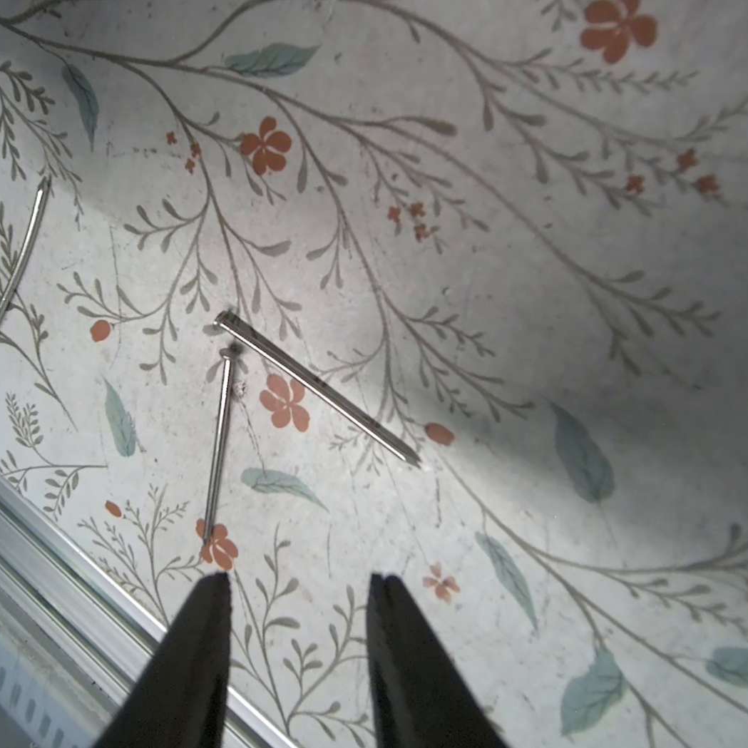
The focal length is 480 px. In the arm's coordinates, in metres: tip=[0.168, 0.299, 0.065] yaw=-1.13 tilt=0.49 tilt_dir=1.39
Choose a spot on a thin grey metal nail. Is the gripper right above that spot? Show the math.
Thin grey metal nail: at (46, 185)
Where the gripper would land: (381, 469)
Offset right in the picture ≈ -0.129 m
Offset up in the picture ≈ 0.082 m
Picture right, in the arm's axes = (cos(yaw), sin(yaw)) = (cos(-1.13), sin(-1.13)) = (0.427, -0.904)
Picture up, in the arm's axes = (-sin(yaw), cos(yaw)) = (0.904, 0.427)
Move = offset right × picture right + offset up × picture up = -0.129 × (0.427, -0.904) + 0.082 × (0.904, 0.427) = (0.019, 0.152) m
New position = tip + move = (0.168, 0.299) + (0.019, 0.152) = (0.187, 0.451) m
Distance to move = √(0.019² + 0.152²) = 0.153 m
Lined up (within 0.02 m)? 0.153 ≥ 0.02, so no
